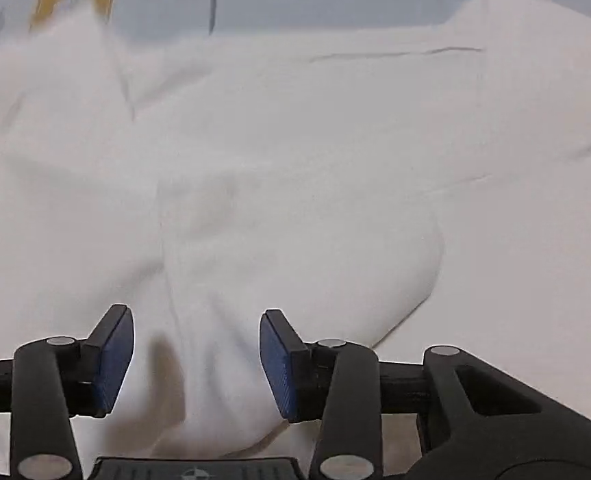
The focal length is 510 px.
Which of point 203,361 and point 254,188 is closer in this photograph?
point 203,361

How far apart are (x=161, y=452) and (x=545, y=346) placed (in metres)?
0.137

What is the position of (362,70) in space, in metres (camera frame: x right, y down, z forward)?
(0.032, -0.075, 0.221)

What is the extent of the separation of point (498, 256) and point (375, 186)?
0.178 feet

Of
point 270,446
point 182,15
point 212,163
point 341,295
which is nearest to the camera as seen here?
point 270,446

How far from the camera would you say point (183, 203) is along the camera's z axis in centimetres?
19.6

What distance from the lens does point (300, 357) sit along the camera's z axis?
0.334ft

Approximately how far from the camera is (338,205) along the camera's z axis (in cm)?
19.3

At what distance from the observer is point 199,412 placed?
163 mm

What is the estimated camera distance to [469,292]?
0.176 metres

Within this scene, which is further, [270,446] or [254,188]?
[254,188]

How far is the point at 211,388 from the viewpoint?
166 millimetres

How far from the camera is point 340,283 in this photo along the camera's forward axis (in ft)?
0.591

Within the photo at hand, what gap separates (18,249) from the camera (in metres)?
0.194

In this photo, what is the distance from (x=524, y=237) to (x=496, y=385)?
11.3 cm

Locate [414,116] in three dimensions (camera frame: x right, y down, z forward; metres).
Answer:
(0.051, -0.051, 0.209)

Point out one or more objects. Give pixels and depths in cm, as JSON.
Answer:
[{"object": "white garment", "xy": [202, 165], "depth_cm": 20.5}]

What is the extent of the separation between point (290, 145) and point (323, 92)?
0.103 feet
